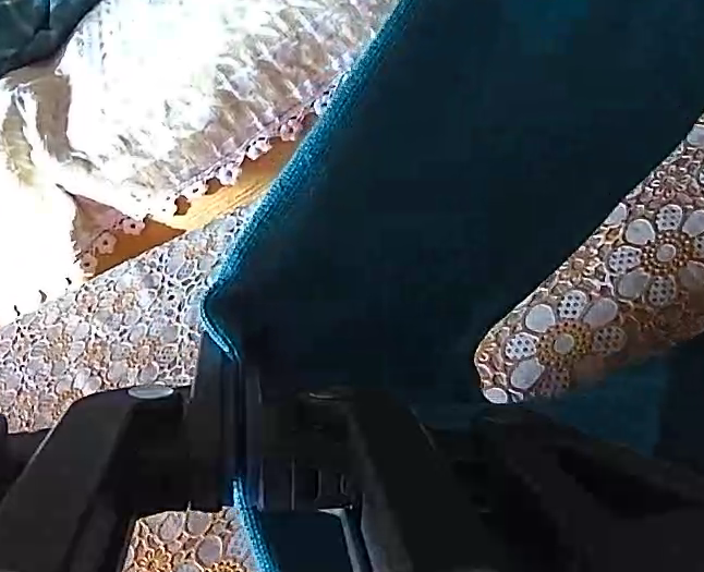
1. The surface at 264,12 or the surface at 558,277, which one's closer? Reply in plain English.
The surface at 558,277 is the nearer one.
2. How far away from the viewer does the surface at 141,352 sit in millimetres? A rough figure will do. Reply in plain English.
It's roughly 378mm from the lens.
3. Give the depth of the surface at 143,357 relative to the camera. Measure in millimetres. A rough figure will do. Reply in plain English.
Depth: 375mm.
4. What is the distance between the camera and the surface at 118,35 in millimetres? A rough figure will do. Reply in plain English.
Somewhere near 820mm.
